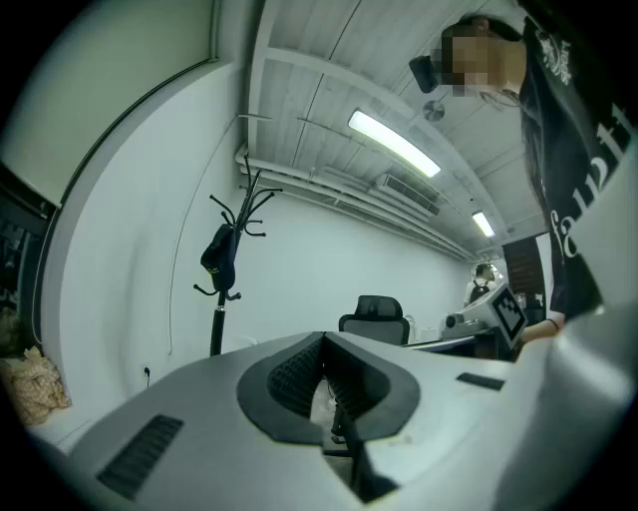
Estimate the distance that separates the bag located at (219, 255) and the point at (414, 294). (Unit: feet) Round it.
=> 10
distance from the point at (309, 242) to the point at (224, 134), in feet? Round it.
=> 5
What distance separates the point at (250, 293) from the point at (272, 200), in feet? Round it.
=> 4
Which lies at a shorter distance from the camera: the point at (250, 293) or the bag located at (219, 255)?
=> bag located at (219, 255)
